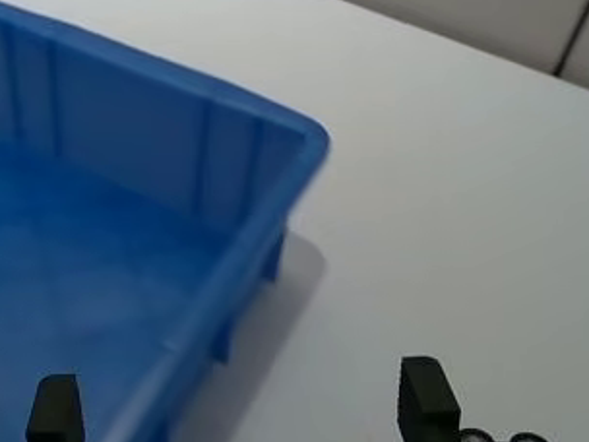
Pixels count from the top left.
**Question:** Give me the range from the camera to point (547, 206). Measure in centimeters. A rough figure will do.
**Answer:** 40 centimeters

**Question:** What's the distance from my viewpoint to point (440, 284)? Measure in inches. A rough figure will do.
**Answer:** 14 inches

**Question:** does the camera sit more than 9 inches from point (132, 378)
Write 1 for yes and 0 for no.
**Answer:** 1

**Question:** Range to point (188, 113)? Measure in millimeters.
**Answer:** 308 millimeters

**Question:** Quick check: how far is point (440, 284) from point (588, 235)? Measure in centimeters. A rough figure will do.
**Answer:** 9 centimeters

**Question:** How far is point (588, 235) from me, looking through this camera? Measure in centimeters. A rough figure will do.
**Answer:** 39 centimeters

